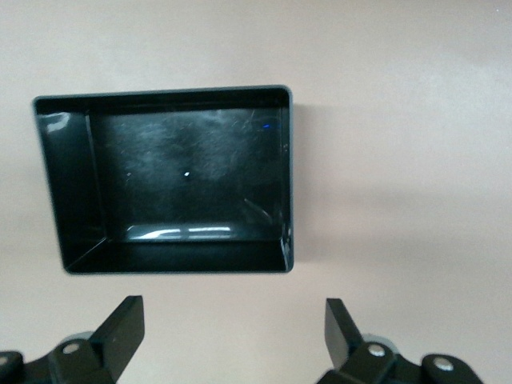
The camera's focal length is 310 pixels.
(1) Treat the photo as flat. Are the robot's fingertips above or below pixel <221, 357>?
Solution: above
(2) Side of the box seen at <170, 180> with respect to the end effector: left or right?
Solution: left
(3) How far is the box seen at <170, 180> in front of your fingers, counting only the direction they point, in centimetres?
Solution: 34.2
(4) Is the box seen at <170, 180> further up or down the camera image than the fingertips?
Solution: up
